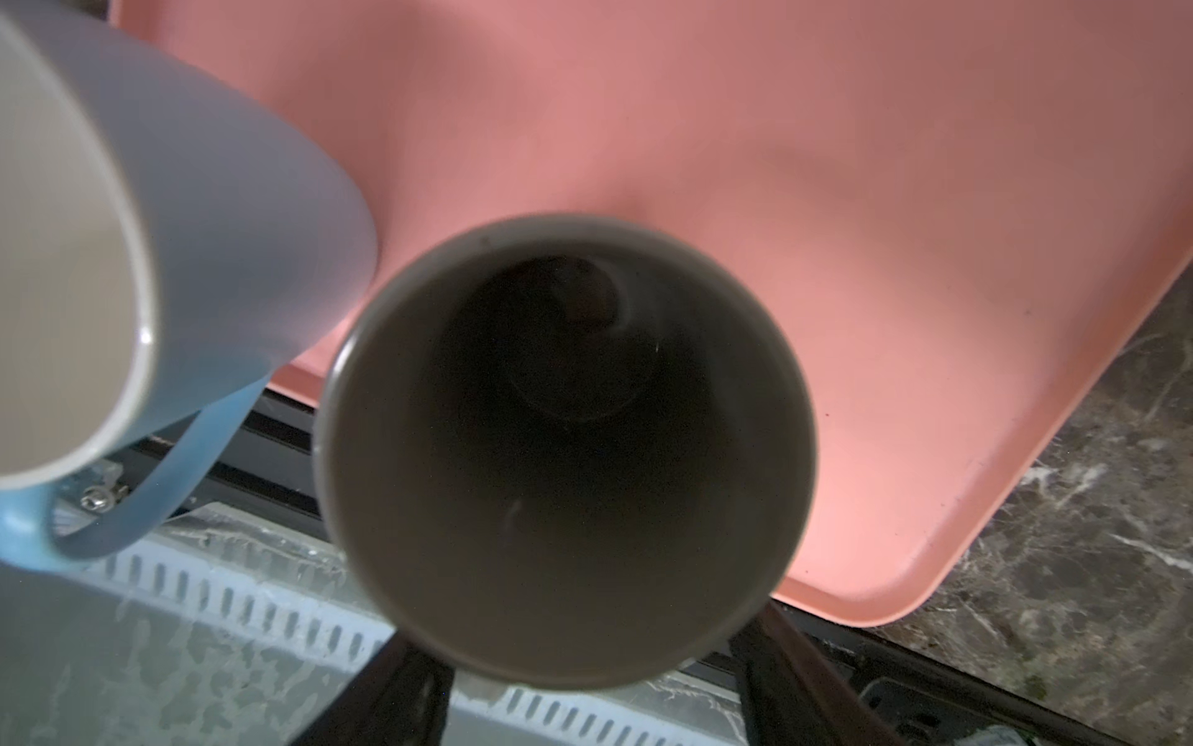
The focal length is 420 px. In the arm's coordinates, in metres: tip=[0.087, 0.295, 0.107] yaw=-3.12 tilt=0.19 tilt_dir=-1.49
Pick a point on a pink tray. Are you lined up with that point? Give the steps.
Pink tray: pixel (929, 166)
Where the gripper would land: (594, 429)
Error right in the image ~ 0.129 m
Error up in the image ~ 0.102 m
Image right, in the arm's axes = (cos(yaw), sin(yaw)) = (cos(-3.12), sin(-3.12)) = (-1.000, -0.022)
Image up, in the arm's axes = (-sin(yaw), cos(yaw)) = (0.022, -1.000)
Move = error right * image right + error up * image up = 0.129 * (-1.000, -0.022) + 0.102 * (0.022, -1.000) = (-0.127, -0.105) m
New position = tip + move = (0.087, 0.295) + (-0.127, -0.105) = (-0.040, 0.190) m
Length of the move = sqrt((-0.127)**2 + (-0.105)**2) = 0.165 m
Lined up (within 0.02 m)? 0.165 >= 0.02, so no
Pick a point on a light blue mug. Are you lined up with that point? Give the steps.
Light blue mug: pixel (188, 239)
Where the gripper would land: (594, 429)
Error right in the image ~ -0.071 m
Error up in the image ~ 0.075 m
Image right, in the arm's axes = (cos(yaw), sin(yaw)) = (cos(-3.12), sin(-3.12)) = (-1.000, -0.022)
Image up, in the arm's axes = (-sin(yaw), cos(yaw)) = (0.022, -1.000)
Move = error right * image right + error up * image up = -0.071 * (-1.000, -0.022) + 0.075 * (0.022, -1.000) = (0.073, -0.073) m
New position = tip + move = (0.087, 0.295) + (0.073, -0.073) = (0.160, 0.222) m
Length of the move = sqrt(0.073**2 + (-0.073)**2) = 0.103 m
Lined up (within 0.02 m)? 0.103 >= 0.02, so no
